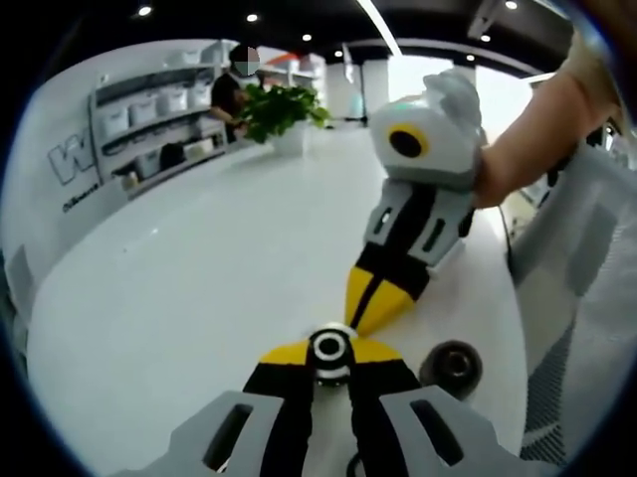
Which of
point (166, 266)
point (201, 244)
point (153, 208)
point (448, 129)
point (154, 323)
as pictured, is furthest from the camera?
point (153, 208)

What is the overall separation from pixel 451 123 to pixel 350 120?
2.075 metres

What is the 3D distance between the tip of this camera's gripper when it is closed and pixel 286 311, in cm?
6.6

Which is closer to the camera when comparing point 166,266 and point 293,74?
point 166,266

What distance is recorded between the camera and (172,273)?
0.722 feet

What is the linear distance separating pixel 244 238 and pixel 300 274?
0.373 ft

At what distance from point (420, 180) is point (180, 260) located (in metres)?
0.296

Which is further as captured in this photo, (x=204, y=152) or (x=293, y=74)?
(x=293, y=74)

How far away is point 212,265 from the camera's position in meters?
0.229

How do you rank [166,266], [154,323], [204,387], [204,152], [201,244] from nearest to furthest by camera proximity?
[204,387]
[154,323]
[166,266]
[201,244]
[204,152]

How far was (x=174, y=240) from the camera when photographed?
290 mm

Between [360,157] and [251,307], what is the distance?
0.576 m

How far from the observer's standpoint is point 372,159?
583 mm

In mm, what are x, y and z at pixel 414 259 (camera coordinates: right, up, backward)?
(58, -10, -128)

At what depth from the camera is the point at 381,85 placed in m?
3.909

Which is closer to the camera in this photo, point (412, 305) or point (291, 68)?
point (412, 305)

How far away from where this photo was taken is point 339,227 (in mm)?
276

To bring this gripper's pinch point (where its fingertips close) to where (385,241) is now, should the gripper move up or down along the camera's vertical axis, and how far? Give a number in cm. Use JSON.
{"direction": "up", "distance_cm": 6.0}

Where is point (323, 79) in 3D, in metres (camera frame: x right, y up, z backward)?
(-0.031, 3.773, -3.779)

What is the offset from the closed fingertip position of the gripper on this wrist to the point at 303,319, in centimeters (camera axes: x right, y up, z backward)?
(-2.1, -0.2, -4.7)

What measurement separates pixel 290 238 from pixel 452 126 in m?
0.218

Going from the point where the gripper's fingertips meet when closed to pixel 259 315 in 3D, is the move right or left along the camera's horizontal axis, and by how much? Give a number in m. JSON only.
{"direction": "left", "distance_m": 0.060}

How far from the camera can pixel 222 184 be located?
0.529 m

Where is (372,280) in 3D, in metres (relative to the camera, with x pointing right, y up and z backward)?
(0.033, -0.025, -0.143)

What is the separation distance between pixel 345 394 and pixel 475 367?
8.5 cm

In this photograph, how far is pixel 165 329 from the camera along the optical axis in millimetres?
150

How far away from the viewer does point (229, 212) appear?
353mm
